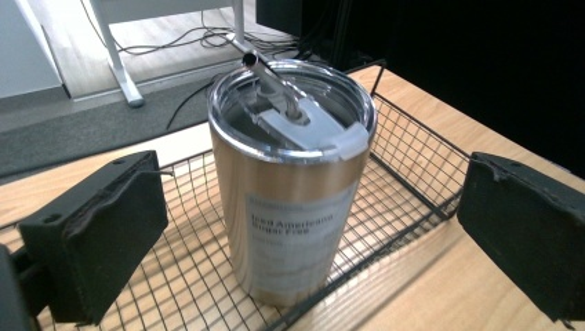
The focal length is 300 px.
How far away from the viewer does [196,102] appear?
1428 mm

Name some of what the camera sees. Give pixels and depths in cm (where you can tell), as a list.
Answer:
- stainless steel tumbler (293, 186): 13.7 cm
- black wire basket (414, 145)

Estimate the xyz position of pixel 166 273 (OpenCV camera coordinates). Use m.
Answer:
(-0.109, 0.093, 0.258)

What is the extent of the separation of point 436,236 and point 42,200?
0.415 meters

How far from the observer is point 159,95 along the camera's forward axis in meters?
1.443

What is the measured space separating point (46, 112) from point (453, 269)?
1634 mm

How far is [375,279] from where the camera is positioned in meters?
0.271

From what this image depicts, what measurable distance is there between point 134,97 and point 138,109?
0.193ft

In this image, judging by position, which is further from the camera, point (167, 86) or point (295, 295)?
point (167, 86)

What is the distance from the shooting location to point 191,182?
0.331m

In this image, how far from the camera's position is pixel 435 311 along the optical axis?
257 millimetres

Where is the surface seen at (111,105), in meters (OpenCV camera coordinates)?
(-0.833, -0.277, 1.365)

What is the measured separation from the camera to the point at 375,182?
35.7 centimetres

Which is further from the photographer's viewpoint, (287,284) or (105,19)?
(105,19)

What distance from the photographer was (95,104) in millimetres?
1367

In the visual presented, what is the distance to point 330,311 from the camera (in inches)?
9.75

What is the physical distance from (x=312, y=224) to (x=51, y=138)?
1437 mm

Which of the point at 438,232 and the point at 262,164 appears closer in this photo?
the point at 262,164
